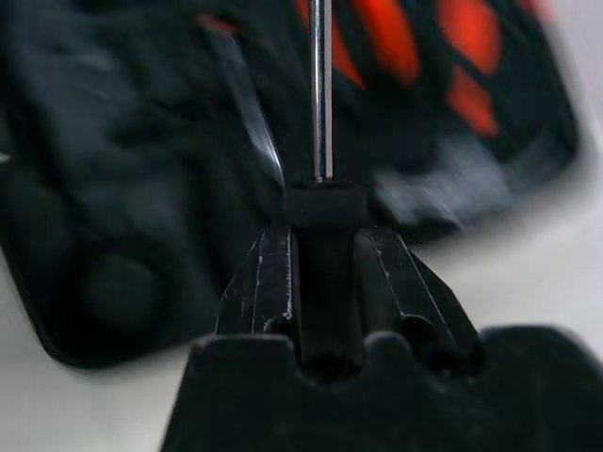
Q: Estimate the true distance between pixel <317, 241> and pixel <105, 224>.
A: Roughly 0.116 metres in a straight line.
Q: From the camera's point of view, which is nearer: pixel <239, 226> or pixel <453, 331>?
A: Pretty sure it's pixel <453, 331>.
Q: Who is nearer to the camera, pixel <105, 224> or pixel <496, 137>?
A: Pixel <105, 224> is closer.
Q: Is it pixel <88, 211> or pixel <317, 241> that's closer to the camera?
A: The closer one is pixel <317, 241>.
